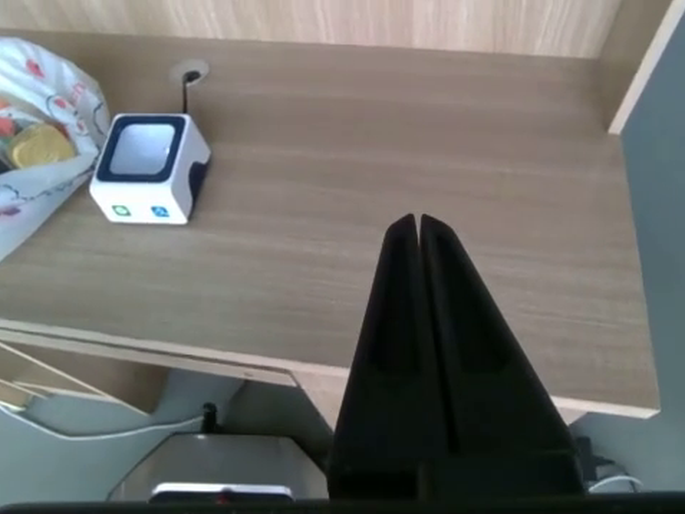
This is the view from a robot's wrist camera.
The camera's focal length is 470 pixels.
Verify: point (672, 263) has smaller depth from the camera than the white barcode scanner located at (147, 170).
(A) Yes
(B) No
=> (B) No
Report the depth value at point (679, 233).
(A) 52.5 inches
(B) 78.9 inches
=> (A) 52.5 inches
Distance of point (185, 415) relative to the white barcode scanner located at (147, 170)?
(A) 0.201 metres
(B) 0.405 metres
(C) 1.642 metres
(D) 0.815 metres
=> (D) 0.815 metres
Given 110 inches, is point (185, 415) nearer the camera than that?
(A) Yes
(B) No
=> (A) Yes
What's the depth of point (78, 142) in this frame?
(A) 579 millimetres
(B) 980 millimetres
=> (A) 579 millimetres
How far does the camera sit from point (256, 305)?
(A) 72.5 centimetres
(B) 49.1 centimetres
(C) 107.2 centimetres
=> (B) 49.1 centimetres
